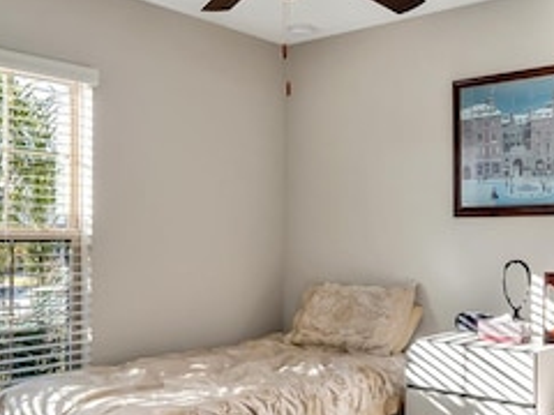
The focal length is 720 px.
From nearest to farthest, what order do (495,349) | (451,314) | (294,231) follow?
(495,349) < (451,314) < (294,231)

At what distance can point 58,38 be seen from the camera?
11.5ft

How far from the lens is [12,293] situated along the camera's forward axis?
3.33 metres

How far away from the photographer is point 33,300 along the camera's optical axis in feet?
11.2

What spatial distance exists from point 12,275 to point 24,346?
1.10ft

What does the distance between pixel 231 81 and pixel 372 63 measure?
853mm

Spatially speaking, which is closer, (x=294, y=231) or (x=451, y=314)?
(x=451, y=314)

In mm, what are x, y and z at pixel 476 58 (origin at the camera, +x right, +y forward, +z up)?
(1069, 3802, 792)

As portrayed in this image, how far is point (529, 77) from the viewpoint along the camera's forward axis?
11.7ft

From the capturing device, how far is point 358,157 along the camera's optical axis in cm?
432

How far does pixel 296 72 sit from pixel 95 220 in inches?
69.3

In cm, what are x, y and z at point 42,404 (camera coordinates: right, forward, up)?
(-92, 287, -78)

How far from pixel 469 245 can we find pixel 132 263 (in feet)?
5.87

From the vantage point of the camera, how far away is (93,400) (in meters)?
2.82

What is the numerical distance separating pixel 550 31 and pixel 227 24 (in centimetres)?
183

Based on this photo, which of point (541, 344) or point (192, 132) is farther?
point (192, 132)

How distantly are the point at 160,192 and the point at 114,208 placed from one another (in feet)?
1.04

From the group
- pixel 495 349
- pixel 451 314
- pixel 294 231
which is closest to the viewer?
pixel 495 349

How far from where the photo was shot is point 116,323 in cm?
369

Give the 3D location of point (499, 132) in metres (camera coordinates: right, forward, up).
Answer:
(1.16, 3.68, 0.39)

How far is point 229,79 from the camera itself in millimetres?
4361

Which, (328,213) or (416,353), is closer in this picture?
(416,353)

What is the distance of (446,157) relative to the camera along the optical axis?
3914 millimetres
